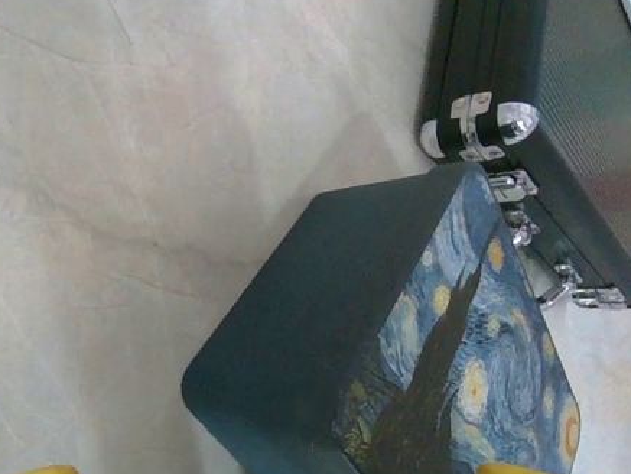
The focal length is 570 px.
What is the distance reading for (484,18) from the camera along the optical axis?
33.7 centimetres

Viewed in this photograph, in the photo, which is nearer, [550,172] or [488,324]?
[488,324]

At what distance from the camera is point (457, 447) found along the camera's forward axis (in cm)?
19.8

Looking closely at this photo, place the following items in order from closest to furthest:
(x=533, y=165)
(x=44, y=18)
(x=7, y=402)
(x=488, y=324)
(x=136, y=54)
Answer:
(x=7, y=402) < (x=44, y=18) < (x=136, y=54) < (x=488, y=324) < (x=533, y=165)

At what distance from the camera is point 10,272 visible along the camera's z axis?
0.521 feet

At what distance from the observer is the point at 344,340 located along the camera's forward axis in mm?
174

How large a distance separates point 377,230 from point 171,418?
101 mm

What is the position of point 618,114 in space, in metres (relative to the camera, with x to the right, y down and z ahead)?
(0.219, -0.087, 0.433)

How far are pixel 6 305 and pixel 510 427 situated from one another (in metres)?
0.194

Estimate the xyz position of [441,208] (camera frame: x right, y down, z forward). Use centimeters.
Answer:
(4.4, -1.0, 20.5)

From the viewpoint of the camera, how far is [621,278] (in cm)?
44.2

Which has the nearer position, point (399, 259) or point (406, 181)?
point (399, 259)

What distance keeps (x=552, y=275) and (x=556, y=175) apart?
145 mm

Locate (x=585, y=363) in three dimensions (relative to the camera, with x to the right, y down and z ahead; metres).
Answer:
(0.260, 0.123, 0.558)

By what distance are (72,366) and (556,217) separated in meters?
0.307

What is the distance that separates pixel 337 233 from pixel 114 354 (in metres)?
0.096

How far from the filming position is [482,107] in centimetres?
31.0

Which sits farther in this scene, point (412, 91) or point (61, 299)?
point (412, 91)

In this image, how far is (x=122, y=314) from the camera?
7.28 inches

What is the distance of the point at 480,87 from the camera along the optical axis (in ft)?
1.039

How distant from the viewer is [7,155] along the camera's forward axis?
6.37 inches

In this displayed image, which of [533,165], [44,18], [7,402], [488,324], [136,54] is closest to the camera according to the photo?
[7,402]

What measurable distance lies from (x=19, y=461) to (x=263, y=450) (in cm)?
7.5
